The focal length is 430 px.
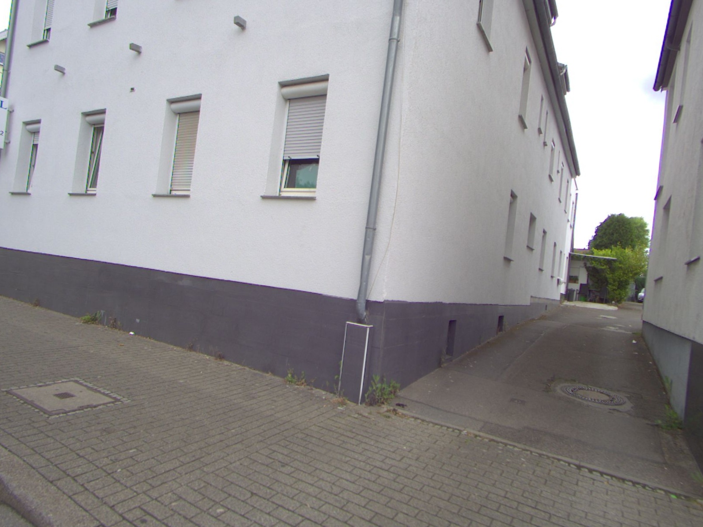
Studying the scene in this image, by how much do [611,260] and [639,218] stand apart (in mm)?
10257

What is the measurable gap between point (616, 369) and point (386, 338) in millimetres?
4865

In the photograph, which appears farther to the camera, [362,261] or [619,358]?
[619,358]

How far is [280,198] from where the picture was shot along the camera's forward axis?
17.6 ft

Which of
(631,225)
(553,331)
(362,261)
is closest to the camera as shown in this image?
(362,261)

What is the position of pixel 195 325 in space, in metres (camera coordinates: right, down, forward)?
(-2.14, 0.82, 6.00)

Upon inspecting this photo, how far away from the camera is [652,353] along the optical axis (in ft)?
27.7

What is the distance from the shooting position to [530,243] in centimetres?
1245

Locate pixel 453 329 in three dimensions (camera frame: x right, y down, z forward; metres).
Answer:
(1.60, 0.99, 6.72)

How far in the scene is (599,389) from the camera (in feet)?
19.5

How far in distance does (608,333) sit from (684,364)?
7.07 metres

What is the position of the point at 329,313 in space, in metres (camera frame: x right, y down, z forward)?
(-0.24, 0.55, 4.89)

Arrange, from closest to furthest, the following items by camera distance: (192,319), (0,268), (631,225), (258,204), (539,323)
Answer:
(258,204), (192,319), (0,268), (539,323), (631,225)

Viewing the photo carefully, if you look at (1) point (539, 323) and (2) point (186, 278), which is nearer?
(2) point (186, 278)

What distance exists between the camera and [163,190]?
6.82 meters

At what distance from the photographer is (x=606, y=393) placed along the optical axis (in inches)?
226

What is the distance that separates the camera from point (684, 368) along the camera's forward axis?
5.00 m

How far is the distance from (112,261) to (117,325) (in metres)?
1.01

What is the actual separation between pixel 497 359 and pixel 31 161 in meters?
10.0

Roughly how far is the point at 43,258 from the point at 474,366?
793 cm

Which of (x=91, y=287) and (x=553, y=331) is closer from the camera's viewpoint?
(x=91, y=287)

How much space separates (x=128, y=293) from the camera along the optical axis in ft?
22.4

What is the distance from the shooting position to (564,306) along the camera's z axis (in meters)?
21.1
